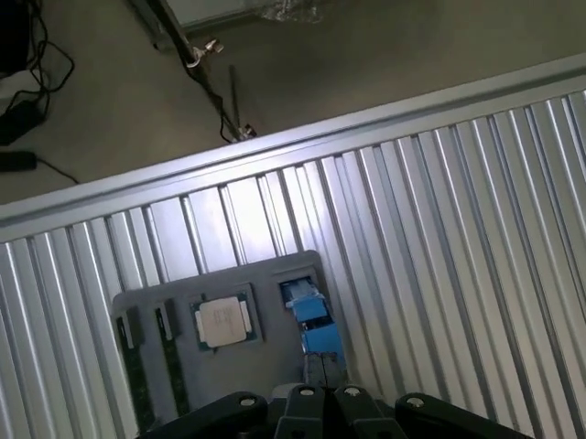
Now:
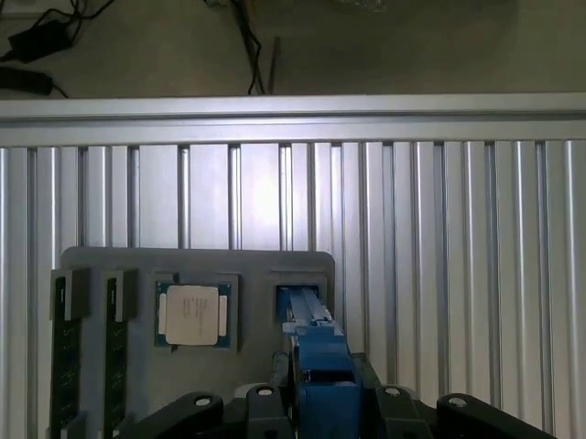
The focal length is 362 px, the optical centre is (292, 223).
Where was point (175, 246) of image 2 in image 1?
[196, 274]
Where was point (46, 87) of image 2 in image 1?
[31, 162]
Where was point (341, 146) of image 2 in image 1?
[303, 166]
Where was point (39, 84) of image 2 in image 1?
[24, 161]
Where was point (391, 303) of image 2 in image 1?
[370, 275]
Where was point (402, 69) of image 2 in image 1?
[350, 66]
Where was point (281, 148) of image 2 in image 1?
[258, 179]
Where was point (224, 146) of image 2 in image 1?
[214, 188]
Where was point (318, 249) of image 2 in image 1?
[305, 248]
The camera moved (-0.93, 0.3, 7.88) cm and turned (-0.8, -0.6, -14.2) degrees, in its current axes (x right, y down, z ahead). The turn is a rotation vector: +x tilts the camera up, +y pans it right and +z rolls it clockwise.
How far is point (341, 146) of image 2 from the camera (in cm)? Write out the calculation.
Same point in image 1: (303, 166)
Lens distortion: small
Without the rotation = (303, 166) rotated by (0.8, 0.6, 14.2) degrees = (321, 166)
Parallax in x = 321 - 341 = -20 px
Pixels from centre = 321 - 292 = 29 px
Depth = (focal length * move right - pixels from centre * move ahead) / parallax = (362 * (-0.93) - 29 * 7.88) / (-20) = (-336.66 - 228.52) / (-20) = -565.18 / (-20) = 28.3 cm
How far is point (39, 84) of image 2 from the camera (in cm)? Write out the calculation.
Same point in image 1: (24, 161)
Lens distortion: small
Without the rotation = (24, 161) rotated by (0.8, 0.6, 14.2) degrees = (53, 93)
Parallax in x = 53 - 39 = 14 px
Pixels from centre = 53 - 292 = -239 px
Depth = (focal length * move right - pixels from centre * move ahead) / parallax = (362 * (-0.93) - (-239) * 7.88) / 14 = (-336.66 - (-1883.32)) / 14 = 1546.66 / 14 = 110.5 cm
